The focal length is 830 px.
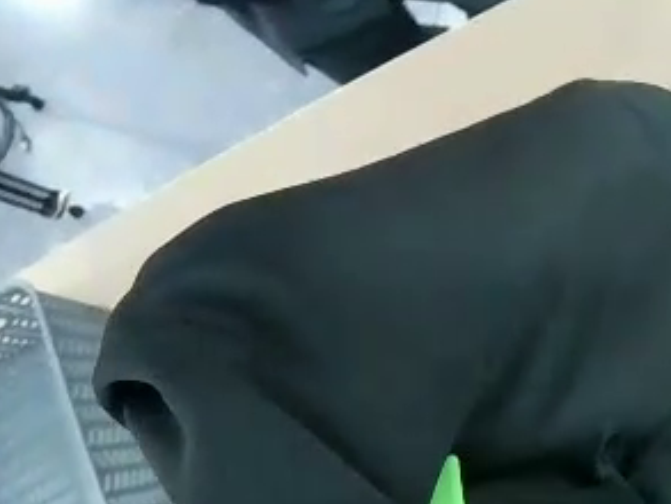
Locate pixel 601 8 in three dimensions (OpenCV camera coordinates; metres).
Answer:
(0.202, -0.188, 0.593)

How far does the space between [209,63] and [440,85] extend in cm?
118.0

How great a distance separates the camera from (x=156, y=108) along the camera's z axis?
5.732 feet

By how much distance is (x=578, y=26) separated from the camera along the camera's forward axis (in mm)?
597

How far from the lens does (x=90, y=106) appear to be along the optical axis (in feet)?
5.93

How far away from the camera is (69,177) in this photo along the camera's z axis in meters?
1.80

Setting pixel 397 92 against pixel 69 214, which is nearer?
pixel 397 92

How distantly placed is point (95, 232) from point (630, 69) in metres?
0.47

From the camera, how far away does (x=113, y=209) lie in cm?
174.6

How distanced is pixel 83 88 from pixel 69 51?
4.41 inches

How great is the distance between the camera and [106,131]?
5.849 ft

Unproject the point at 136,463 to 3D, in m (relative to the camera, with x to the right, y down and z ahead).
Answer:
(-0.151, 0.158, 0.597)

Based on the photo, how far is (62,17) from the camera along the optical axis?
6.157 feet

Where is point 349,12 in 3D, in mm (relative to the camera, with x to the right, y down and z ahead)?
(13, -261, 881)

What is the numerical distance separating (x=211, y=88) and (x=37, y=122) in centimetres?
46.7

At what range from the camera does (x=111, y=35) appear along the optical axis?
1.82m

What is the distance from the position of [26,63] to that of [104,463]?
158.1 cm

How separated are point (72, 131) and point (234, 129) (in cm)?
42.0

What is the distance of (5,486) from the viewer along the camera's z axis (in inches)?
27.65
